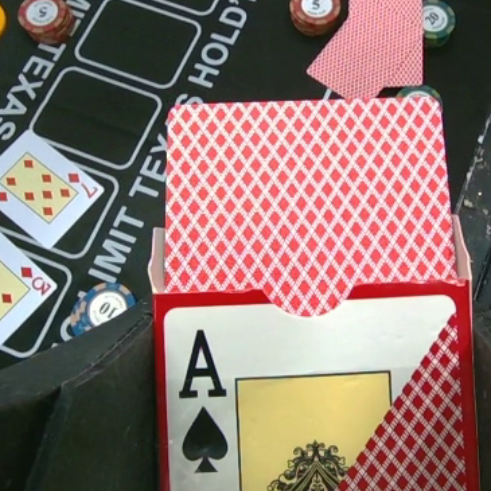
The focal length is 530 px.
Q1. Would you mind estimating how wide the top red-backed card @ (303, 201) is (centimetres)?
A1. 6.2cm

